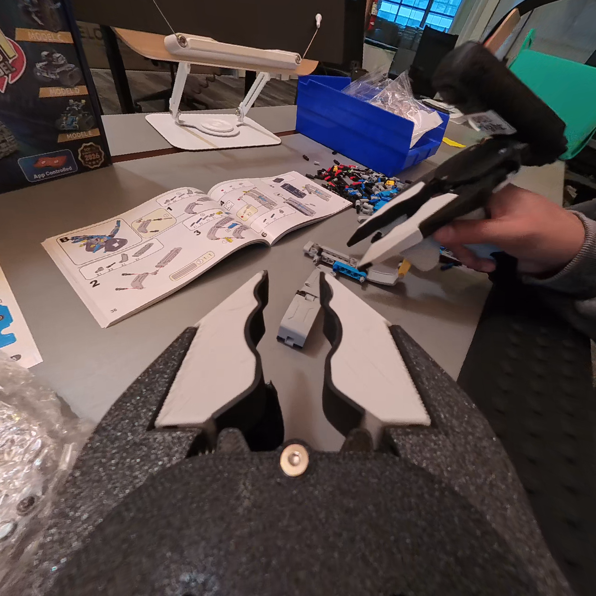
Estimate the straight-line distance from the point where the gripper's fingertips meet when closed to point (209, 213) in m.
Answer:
0.184

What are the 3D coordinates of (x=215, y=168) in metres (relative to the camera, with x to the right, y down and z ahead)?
(-0.132, -0.207, 0.401)

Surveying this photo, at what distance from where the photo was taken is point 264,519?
0.143 feet

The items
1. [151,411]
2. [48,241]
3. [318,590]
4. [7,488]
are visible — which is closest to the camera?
[318,590]

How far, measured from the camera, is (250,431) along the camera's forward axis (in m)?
0.168

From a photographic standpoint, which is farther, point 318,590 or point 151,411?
point 151,411

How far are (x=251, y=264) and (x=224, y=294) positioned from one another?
2.02 inches

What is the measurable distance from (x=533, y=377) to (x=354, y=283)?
18.0 cm

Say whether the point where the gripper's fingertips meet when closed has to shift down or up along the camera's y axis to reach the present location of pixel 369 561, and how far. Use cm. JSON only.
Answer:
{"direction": "down", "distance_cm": 5.6}

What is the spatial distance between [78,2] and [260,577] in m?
0.473

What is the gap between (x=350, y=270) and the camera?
0.282 metres

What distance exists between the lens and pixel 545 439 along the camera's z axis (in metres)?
0.184

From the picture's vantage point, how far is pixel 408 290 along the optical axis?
29.6 centimetres

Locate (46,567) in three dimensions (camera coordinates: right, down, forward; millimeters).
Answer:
(-42, 44, 41)

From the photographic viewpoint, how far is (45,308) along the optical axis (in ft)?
0.644

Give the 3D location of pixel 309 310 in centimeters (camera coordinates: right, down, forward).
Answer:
(1.0, 1.0, 21.1)

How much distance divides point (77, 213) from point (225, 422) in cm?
32.8

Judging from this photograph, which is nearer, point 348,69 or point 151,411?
point 151,411

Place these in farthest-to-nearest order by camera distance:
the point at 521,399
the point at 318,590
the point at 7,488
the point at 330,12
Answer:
the point at 330,12
the point at 521,399
the point at 7,488
the point at 318,590

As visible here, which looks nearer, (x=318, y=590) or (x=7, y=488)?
(x=318, y=590)

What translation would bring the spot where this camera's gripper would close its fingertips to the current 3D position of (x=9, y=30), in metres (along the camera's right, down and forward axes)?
(-0.248, -0.215, 0.062)

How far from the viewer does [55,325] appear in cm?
18.9

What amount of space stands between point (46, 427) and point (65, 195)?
0.950 feet

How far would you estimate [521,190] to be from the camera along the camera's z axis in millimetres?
226

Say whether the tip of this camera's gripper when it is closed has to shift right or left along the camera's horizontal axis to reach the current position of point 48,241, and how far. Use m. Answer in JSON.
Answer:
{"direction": "left", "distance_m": 0.236}

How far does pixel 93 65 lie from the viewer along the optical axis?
2.651 meters

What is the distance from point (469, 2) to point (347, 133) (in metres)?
6.818
